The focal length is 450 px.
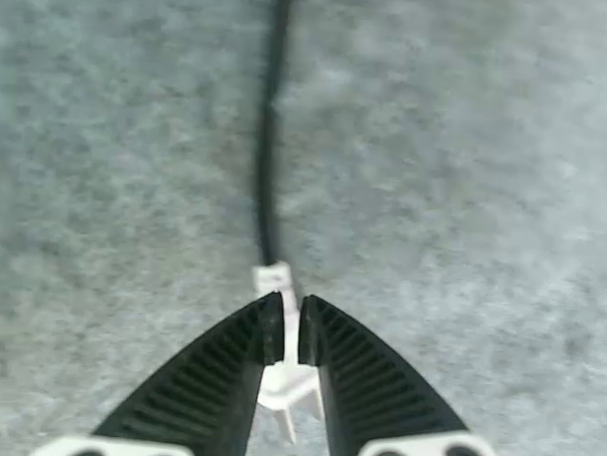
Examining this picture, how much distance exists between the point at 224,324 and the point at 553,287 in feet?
0.429

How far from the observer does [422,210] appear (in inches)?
5.67

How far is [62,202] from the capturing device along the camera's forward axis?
0.116 metres

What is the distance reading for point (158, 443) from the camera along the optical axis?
76 millimetres

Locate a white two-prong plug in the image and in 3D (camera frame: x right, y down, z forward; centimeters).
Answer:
(270, 281), at (-1.0, 1.6, 14.0)

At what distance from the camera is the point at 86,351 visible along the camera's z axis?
13.4cm

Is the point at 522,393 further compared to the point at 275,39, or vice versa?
the point at 522,393

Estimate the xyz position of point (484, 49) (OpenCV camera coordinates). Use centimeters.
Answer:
(5.2, -5.1, 12.9)

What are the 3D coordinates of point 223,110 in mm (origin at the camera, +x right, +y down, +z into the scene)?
(-20, -30, 117)

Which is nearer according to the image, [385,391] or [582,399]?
[385,391]

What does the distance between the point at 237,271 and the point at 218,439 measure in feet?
0.203

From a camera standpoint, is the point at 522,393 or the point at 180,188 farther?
the point at 522,393

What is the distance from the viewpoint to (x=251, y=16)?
0.362 feet

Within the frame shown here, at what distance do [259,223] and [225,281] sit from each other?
21 mm

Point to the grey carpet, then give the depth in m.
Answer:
(485, 139), 0.140 m

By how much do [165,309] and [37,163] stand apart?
5.2 cm

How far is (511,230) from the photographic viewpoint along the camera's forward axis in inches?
6.16

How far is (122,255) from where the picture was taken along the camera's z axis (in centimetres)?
12.5

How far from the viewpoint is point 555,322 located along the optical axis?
18.0cm
